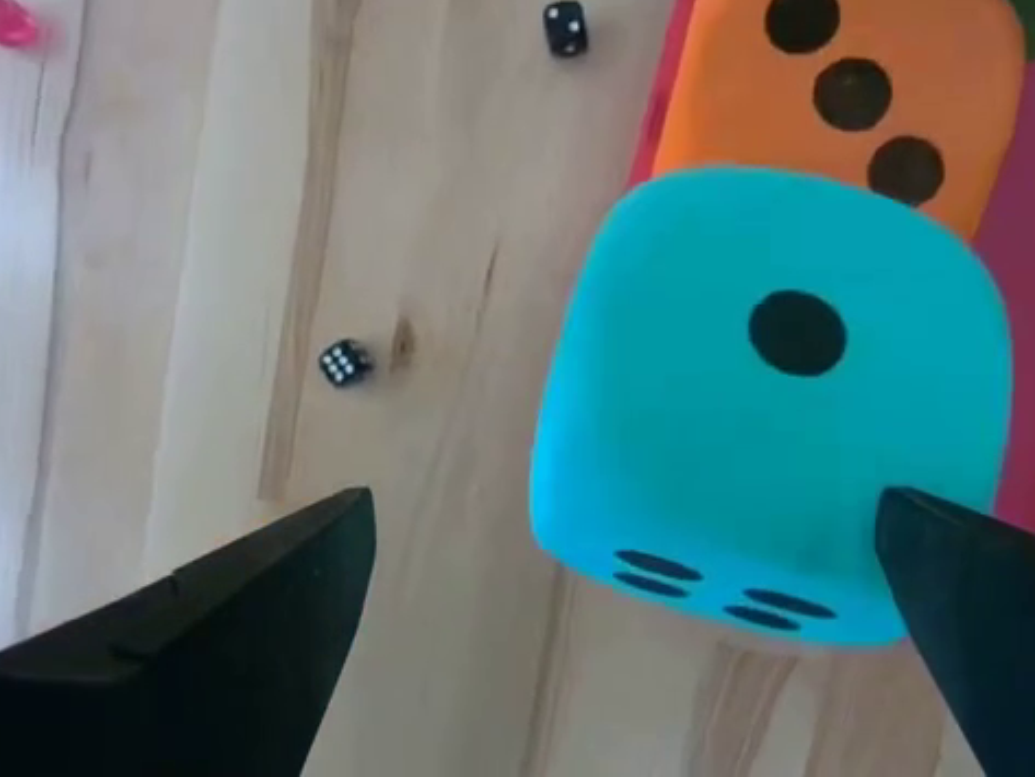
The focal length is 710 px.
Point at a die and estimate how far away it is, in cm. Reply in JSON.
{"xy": [782, 379], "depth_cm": 11.4}
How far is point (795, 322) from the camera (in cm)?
11.5
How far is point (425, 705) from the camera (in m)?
0.267
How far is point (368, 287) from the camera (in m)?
0.261
